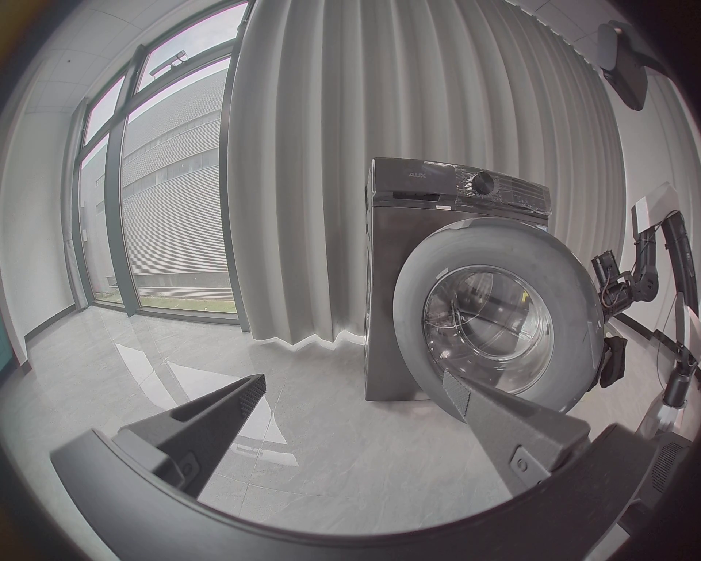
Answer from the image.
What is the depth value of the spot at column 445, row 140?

Its depth is about 73.3 cm.

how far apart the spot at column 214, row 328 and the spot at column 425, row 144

They're about 175.6 cm apart.

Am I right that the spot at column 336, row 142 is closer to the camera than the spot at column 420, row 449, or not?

no

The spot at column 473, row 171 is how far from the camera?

Maybe 40.5 cm.

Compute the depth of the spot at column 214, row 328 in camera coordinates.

About 118.1 cm.

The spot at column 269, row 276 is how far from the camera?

It's 94.4 cm away.

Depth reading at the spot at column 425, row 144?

Approximately 78.9 cm.

